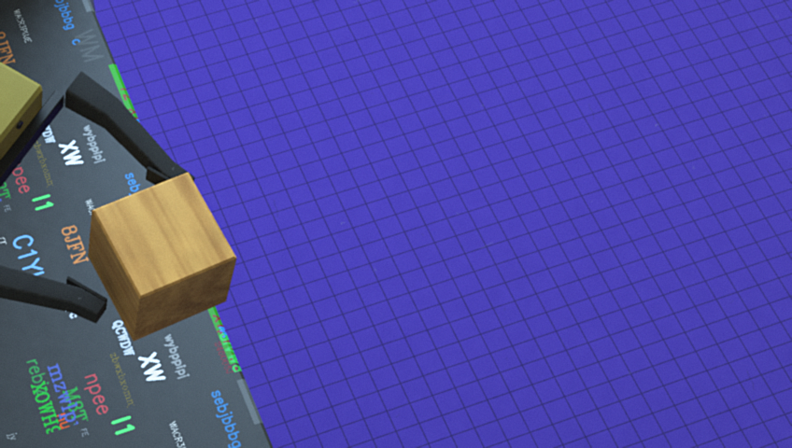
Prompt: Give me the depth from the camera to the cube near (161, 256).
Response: The cube near (161, 256) sits about 97.0 centimetres away.

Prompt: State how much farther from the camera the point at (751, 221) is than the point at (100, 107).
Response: Estimated 103.0 centimetres.

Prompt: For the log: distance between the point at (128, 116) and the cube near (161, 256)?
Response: The distance is about 10.0 centimetres.

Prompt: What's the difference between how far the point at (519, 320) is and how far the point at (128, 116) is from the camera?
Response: The point at (519, 320) is farther by 94.7 centimetres.

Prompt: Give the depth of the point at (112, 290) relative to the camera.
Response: 100.4 centimetres.

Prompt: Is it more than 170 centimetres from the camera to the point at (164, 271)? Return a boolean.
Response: false

